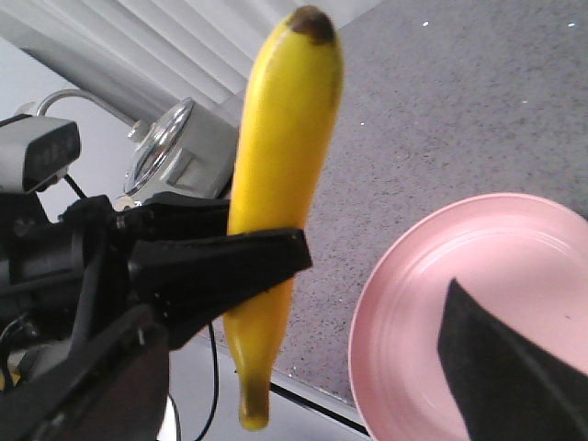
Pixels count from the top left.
What is the fingertip distance to the pink plate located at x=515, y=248?
Answer:
The straight-line distance between the gripper tips and the pink plate is 260 millimetres.
